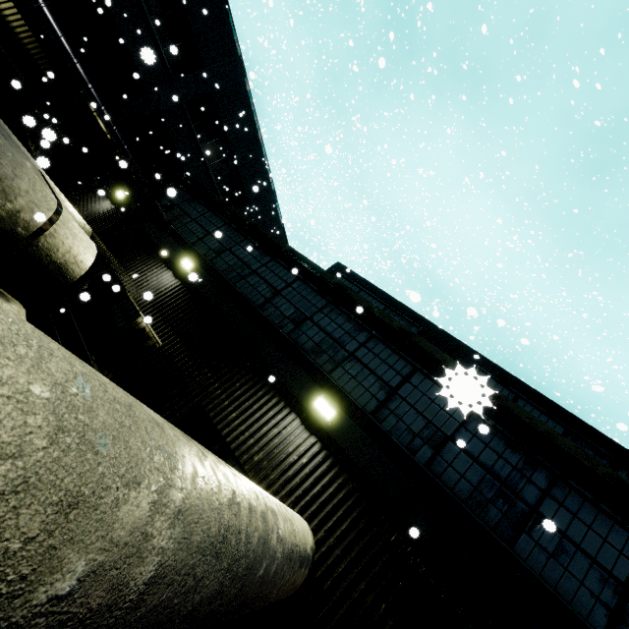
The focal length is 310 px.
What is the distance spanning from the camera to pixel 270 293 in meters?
8.32

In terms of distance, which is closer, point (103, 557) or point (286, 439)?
point (103, 557)

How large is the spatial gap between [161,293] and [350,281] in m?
6.74

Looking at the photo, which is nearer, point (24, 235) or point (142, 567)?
point (142, 567)

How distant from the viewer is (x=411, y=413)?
590 centimetres

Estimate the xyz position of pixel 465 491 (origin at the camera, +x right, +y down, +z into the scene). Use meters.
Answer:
(2.41, 2.84, 5.03)

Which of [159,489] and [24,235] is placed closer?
[159,489]

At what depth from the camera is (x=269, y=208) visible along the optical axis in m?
24.4

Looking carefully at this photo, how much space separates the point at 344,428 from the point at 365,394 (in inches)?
33.3

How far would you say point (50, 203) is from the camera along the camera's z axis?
628cm

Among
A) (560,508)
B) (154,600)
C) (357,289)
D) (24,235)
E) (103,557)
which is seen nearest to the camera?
(103,557)

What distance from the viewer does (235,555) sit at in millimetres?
1871

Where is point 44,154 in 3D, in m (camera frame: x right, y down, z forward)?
(-12.30, -7.28, 14.34)

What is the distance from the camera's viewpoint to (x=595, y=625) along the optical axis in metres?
3.97

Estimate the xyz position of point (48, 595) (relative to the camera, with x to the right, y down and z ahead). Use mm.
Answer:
(-681, 719, 806)

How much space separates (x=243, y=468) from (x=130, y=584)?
16.2ft

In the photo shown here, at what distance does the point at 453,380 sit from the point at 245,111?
74.2ft

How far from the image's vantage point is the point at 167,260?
376 inches

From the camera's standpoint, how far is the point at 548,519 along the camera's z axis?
468 centimetres

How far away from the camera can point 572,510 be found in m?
4.70

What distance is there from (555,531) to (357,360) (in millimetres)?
4023

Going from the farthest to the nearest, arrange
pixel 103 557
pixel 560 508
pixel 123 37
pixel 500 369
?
pixel 123 37, pixel 500 369, pixel 560 508, pixel 103 557

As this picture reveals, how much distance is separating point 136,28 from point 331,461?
19.6 metres
